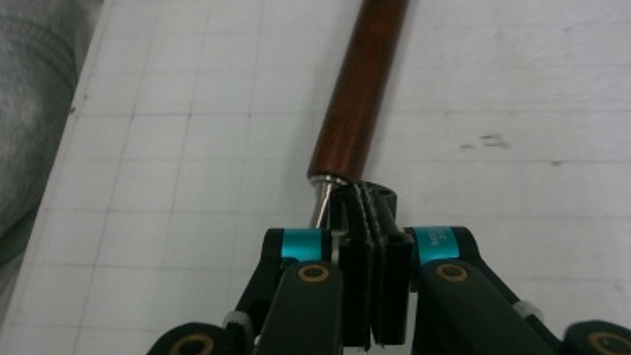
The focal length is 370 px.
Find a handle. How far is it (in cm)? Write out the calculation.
Location: (360, 93)
Edges: (337, 82), (383, 94)
Apparent size = sqrt((383 - 337)**2 + (94 - 82)**2) = 48 px
Real size ~ 1.7 cm
Distance from the camera = focal length * real size / apparent size = 370 * 1.7 / 48 = 13.1 cm
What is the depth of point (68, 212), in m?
0.13
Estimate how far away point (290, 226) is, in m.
0.12
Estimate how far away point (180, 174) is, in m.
0.13
